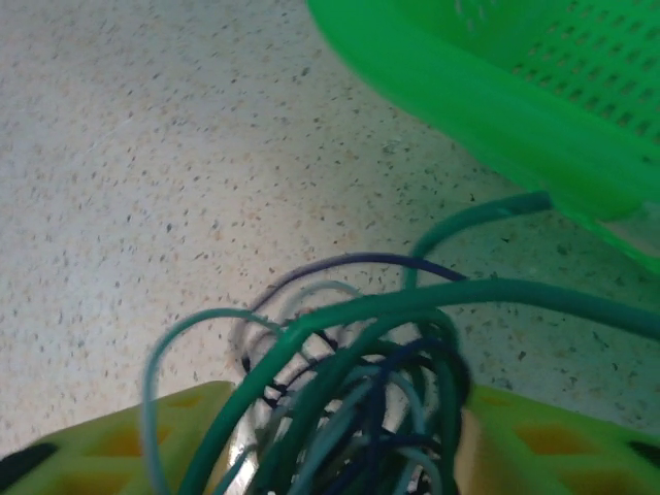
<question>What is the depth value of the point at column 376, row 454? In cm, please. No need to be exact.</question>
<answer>10cm</answer>
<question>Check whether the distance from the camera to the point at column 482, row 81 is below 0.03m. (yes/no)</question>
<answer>no</answer>
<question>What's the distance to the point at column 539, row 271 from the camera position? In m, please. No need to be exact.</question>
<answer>0.15m</answer>
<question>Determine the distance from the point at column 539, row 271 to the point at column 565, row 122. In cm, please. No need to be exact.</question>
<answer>10cm</answer>
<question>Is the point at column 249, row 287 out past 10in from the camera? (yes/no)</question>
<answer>no</answer>
